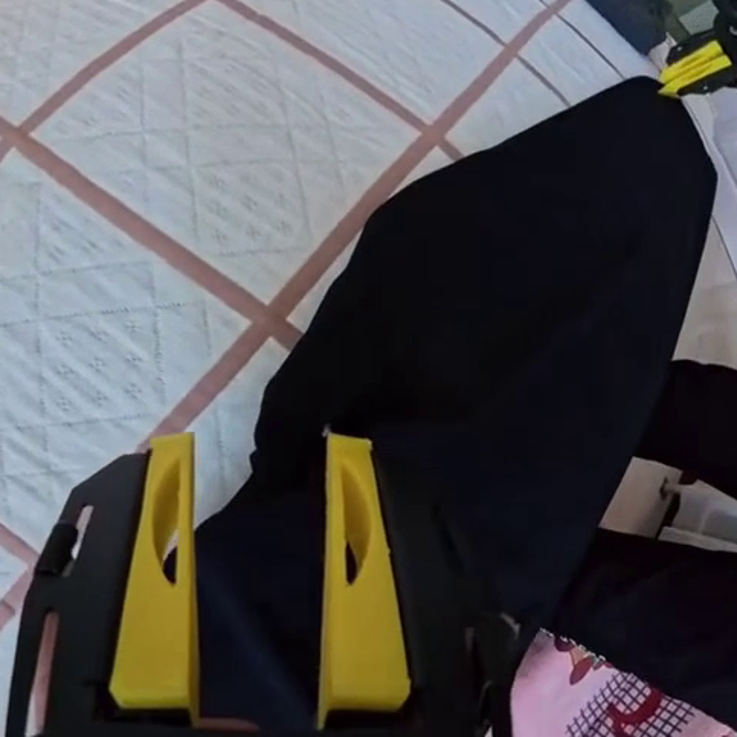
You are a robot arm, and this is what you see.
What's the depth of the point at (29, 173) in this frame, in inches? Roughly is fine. 7
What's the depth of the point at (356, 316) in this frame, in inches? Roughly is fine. 9
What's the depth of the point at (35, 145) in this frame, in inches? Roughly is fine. 7
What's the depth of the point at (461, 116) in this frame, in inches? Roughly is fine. 12
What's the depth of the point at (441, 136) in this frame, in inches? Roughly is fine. 12
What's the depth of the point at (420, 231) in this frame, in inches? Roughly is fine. 10
